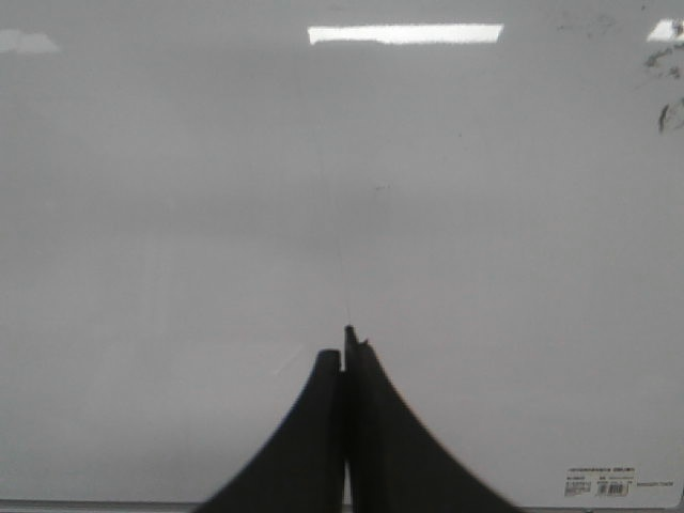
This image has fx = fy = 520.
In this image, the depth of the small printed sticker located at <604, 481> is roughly 0.381 m.
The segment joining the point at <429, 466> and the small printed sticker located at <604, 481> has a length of 0.384 m.
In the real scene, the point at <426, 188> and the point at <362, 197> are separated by 0.038 m, point to point.
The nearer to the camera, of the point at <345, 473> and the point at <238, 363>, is the point at <345, 473>.
